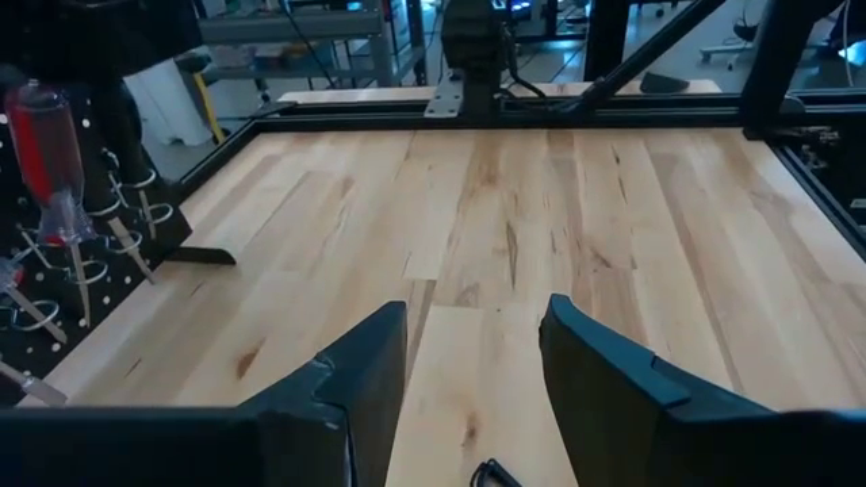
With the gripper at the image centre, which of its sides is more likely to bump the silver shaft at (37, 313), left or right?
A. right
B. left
B

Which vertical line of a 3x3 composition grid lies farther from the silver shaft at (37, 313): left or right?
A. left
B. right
B

